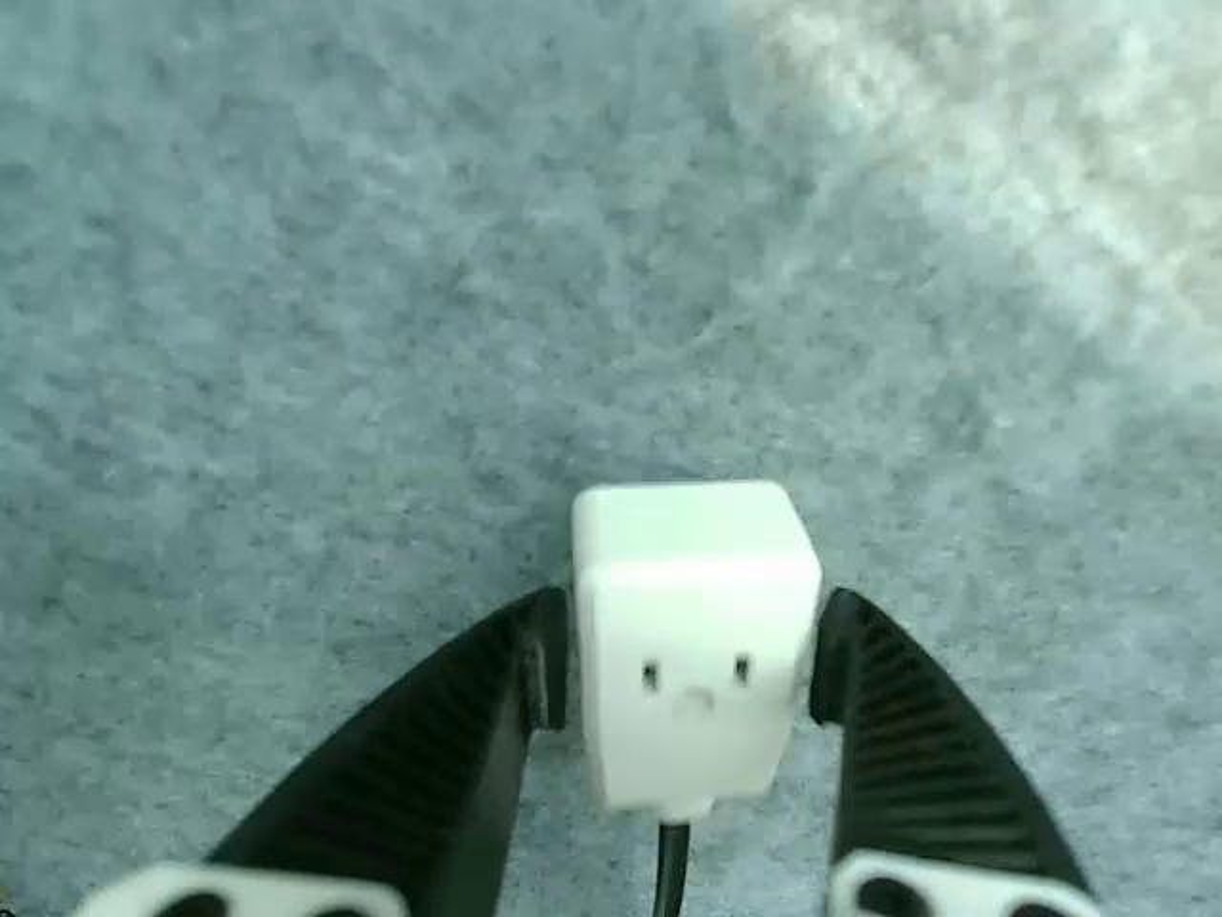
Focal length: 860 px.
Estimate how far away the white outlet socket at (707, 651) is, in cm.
11.6
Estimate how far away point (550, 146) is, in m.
0.108
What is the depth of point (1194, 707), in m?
0.166
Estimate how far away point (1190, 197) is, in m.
0.112
